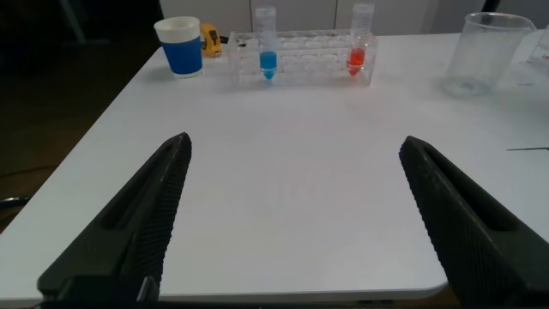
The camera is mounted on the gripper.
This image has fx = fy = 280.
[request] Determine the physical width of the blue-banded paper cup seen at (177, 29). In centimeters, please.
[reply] roughly 6.3 cm
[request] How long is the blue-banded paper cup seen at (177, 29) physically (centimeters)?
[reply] roughly 10.6 cm
